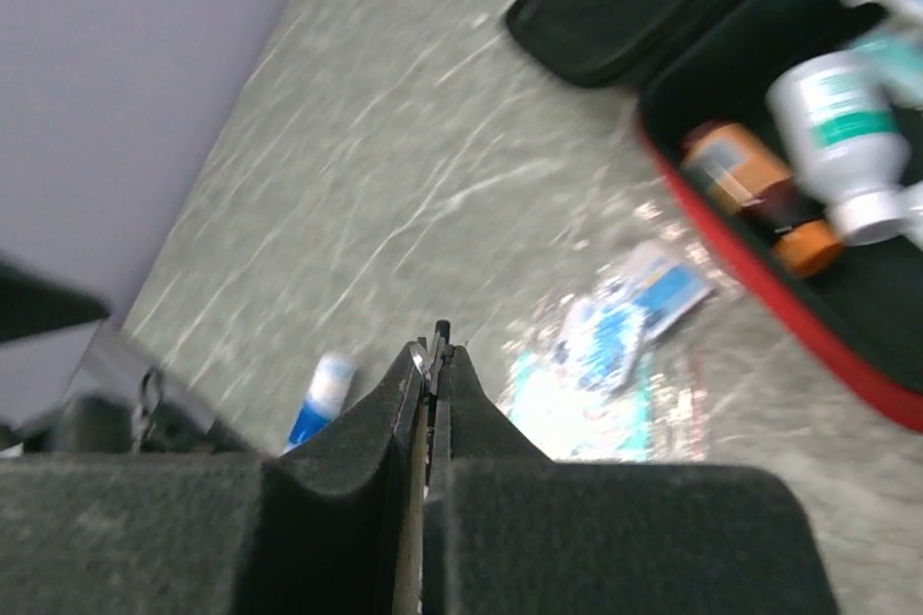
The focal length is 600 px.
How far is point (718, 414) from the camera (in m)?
0.337
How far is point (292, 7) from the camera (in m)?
0.735
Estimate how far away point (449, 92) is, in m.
0.538
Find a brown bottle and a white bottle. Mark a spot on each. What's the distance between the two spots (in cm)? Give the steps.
Brown bottle: at (737, 171), depth ~ 32.4 cm
White bottle: at (848, 147), depth ~ 29.9 cm
Difference across the image ~ 4.5 cm
Depth difference = 32.4 - 29.9 = 2.5 cm
Total distance = sqrt(difference across the image**2 + depth difference**2) = sqrt(4.5**2 + 2.5**2) = 5.1 cm
